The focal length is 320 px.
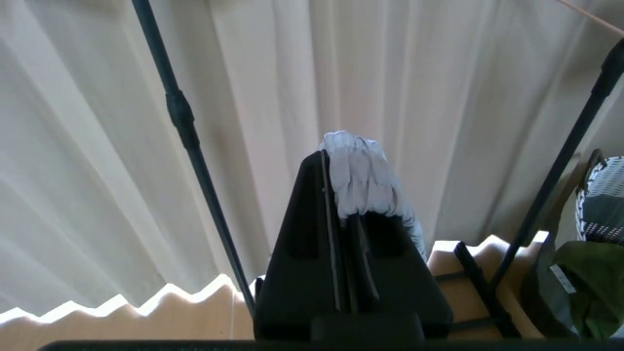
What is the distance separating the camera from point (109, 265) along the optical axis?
95.9 centimetres

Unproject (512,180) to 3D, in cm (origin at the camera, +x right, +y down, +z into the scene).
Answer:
(61.1, 1.7, 94.9)

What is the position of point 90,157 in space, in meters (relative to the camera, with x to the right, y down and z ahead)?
(-0.525, -0.042, 0.744)

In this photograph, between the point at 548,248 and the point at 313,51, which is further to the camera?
the point at 548,248

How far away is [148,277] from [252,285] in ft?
1.148

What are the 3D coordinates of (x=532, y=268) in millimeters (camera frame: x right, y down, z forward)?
(705, 297, 991)

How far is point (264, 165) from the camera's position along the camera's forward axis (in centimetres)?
85.1

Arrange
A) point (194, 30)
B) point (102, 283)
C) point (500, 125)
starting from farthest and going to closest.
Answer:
point (102, 283)
point (500, 125)
point (194, 30)

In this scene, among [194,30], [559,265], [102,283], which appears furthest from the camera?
[102,283]

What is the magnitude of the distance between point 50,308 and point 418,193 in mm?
1330

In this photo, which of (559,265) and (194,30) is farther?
(559,265)

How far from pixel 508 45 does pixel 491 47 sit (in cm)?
4.8

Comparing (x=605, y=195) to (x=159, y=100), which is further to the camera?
(x=605, y=195)

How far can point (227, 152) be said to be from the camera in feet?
2.566

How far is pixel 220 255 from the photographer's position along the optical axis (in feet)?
3.491

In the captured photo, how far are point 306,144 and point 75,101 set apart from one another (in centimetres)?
49.0

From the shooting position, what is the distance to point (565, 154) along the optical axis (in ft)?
2.182

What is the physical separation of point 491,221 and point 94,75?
1191 mm

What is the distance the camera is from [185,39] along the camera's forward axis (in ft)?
1.935

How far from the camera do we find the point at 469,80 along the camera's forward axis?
0.687 metres

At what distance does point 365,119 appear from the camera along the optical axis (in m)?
0.745

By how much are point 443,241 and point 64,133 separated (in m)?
1.198

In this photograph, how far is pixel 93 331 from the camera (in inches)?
42.39
